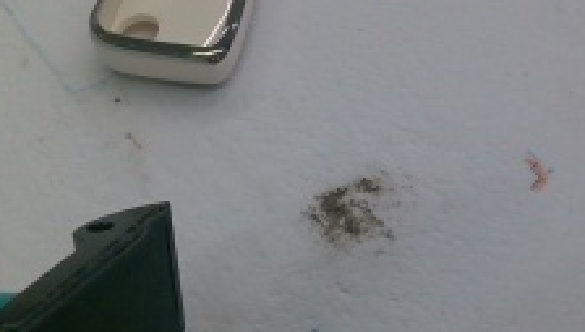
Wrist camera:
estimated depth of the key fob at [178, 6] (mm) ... 181
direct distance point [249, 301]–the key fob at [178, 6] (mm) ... 93
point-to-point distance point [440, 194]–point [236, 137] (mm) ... 61
